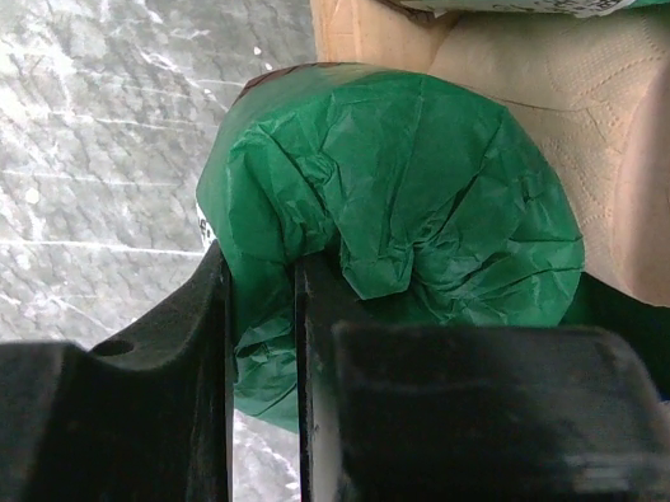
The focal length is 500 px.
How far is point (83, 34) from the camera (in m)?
0.249
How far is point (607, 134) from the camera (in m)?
0.138
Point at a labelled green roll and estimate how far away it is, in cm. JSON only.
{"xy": [399, 172], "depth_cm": 12.2}
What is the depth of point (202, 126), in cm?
28.2
